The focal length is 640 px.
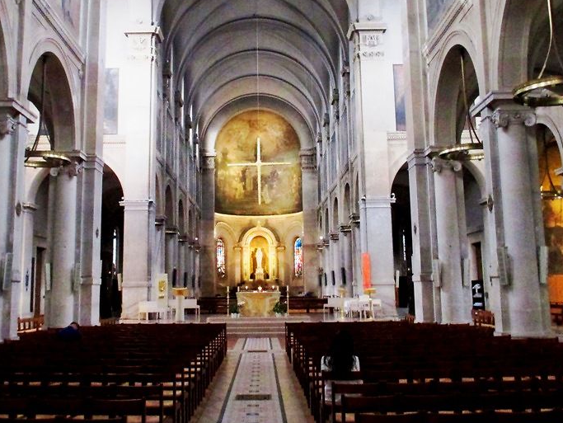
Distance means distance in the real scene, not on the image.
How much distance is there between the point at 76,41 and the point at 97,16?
1596 mm

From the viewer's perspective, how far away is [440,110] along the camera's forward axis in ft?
54.7

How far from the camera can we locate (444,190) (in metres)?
16.4

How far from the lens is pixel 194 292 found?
42386 mm

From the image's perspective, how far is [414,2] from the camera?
1783 centimetres

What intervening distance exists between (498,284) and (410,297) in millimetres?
20098

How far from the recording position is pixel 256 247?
50.1 m

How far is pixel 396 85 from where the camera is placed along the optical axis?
2607 centimetres

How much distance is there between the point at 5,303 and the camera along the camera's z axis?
11733mm

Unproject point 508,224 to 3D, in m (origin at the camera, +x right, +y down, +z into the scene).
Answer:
(4.23, 0.24, 12.29)

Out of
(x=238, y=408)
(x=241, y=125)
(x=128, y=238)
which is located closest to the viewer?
(x=238, y=408)

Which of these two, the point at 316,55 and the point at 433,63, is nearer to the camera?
the point at 433,63

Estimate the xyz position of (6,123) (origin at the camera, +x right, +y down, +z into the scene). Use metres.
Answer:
(-5.19, -1.66, 11.86)

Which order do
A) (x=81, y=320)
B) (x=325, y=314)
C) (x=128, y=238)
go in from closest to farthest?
(x=81, y=320) → (x=128, y=238) → (x=325, y=314)

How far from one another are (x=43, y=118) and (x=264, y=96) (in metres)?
32.7

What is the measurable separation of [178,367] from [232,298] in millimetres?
39402

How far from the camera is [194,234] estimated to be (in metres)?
42.8

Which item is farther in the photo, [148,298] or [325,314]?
[325,314]

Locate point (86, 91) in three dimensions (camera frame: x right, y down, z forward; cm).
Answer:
(-518, -317, 1674)

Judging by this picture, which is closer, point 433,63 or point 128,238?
point 433,63

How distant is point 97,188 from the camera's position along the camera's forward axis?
55.5 ft

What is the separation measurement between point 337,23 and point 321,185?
16010mm

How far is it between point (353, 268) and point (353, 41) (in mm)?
10285
